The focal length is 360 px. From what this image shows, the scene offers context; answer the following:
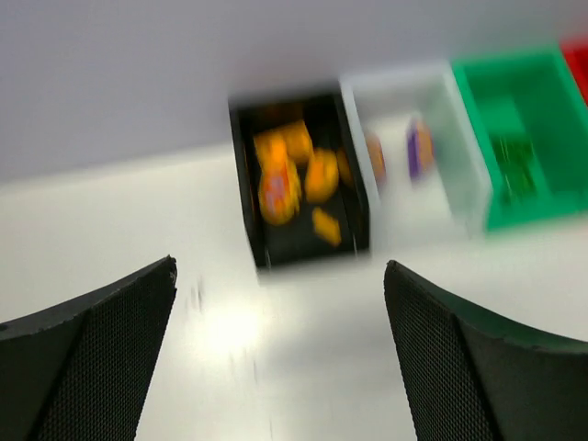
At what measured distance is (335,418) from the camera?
36.4cm

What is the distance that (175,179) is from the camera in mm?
444

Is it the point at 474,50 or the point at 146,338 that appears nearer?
the point at 146,338

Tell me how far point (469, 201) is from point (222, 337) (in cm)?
29.9

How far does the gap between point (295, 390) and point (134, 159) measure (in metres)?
0.34

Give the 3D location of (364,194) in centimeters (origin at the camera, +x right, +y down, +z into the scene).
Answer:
(6.9, -2.8, 34.8)

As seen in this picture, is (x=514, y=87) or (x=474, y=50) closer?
(x=474, y=50)

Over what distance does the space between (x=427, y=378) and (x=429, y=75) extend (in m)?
0.37

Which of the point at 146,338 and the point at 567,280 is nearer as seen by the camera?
the point at 146,338

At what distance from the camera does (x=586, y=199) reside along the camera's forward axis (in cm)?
37.8

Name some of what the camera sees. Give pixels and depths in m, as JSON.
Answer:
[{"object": "white bin", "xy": [423, 207], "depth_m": 0.420}, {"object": "black bin", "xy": [312, 253], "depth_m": 0.379}]

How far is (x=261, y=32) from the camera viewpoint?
31.4cm

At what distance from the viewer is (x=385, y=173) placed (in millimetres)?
425

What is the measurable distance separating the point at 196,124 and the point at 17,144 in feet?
0.64

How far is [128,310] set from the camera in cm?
10.7

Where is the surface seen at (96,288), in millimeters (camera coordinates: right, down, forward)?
(-226, 75, 410)

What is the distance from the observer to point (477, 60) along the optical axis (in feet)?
1.28

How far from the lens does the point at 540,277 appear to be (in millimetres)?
396
